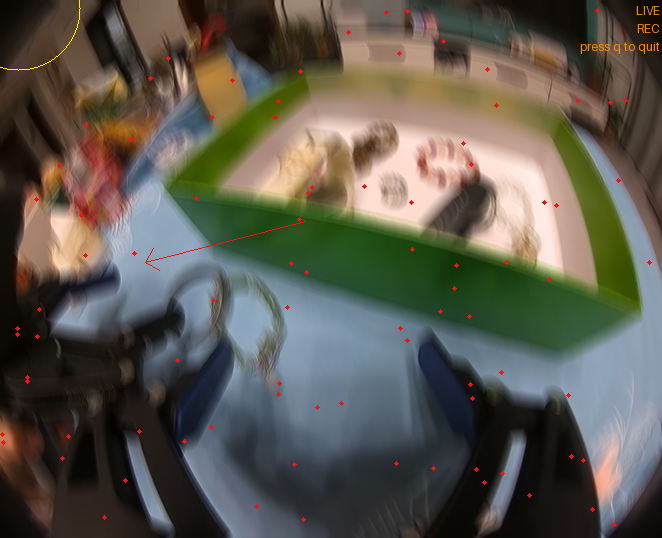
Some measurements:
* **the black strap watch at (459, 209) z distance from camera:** 0.135 m
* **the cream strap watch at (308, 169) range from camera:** 0.134 m
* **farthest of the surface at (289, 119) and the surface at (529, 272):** the surface at (289, 119)
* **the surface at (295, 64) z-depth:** 1.245 m
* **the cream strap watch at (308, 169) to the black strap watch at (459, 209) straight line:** 0.092 m
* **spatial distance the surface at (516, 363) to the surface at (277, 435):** 0.144 m
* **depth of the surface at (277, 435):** 0.116 m
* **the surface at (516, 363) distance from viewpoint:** 0.111 m
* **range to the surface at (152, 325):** 0.117 m
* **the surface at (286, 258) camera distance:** 0.142 m
